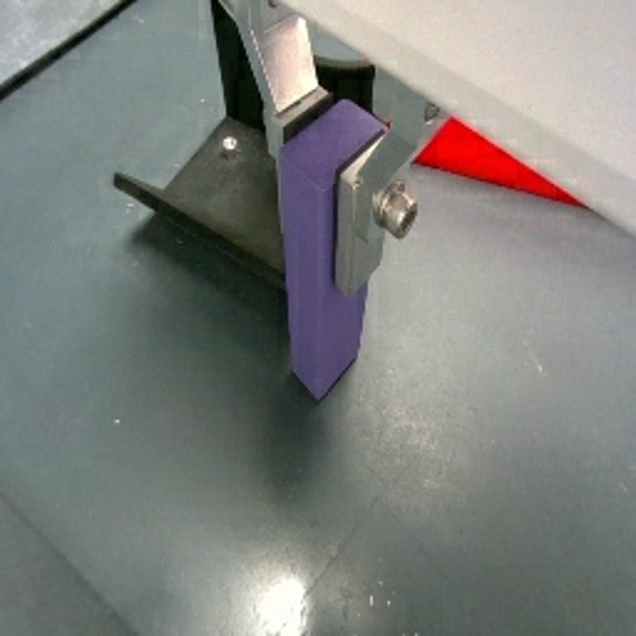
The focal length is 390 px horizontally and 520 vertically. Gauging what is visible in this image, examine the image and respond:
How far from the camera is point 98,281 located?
22.7 cm

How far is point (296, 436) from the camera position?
0.615 ft

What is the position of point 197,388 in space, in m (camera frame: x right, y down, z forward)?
(-0.058, 0.027, 0.198)

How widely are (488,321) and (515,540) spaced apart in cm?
8.7

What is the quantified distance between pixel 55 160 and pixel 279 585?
26.3cm

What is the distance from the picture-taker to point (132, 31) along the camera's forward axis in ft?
1.145

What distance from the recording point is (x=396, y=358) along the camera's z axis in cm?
20.5

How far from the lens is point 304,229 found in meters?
0.141

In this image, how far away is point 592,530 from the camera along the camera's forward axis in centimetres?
16.9

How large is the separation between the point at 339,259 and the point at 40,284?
0.188m

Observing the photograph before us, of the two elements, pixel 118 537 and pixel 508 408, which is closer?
pixel 118 537

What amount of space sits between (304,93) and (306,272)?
0.161ft

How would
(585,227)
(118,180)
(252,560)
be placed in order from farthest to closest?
(585,227)
(118,180)
(252,560)

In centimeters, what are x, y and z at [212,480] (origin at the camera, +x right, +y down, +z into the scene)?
(-4.5, 5.6, 17.8)

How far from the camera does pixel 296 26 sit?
124 millimetres

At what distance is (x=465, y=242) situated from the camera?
9.46 inches

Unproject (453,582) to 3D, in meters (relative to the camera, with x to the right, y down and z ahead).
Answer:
(0.059, 0.083, 0.160)

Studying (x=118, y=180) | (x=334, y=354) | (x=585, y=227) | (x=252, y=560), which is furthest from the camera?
(x=585, y=227)

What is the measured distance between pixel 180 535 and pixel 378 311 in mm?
130

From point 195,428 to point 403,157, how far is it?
0.453 feet

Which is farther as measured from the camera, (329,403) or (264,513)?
(329,403)

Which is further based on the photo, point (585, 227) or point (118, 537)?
point (585, 227)

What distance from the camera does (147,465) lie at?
0.181 m
